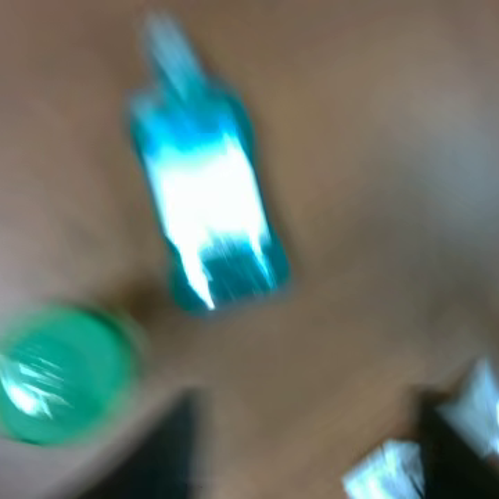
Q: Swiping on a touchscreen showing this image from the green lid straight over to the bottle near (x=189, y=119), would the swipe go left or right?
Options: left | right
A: right
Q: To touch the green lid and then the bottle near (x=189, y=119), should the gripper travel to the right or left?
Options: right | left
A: right
